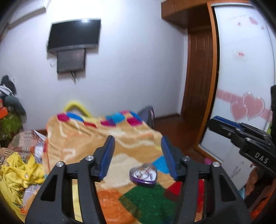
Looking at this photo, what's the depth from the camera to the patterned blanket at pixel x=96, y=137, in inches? The patterned blanket at pixel x=96, y=137 sits about 20.5 in away.
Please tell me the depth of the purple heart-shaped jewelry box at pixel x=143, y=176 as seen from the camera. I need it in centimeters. 31.5 cm, roughly.
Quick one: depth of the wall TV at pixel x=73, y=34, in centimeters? About 88.2 cm.
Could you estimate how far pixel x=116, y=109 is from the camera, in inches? I'd say 63.7 in.
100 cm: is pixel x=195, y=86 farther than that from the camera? Yes
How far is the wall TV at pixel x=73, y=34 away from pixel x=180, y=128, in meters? They're about 2.268 m apart.
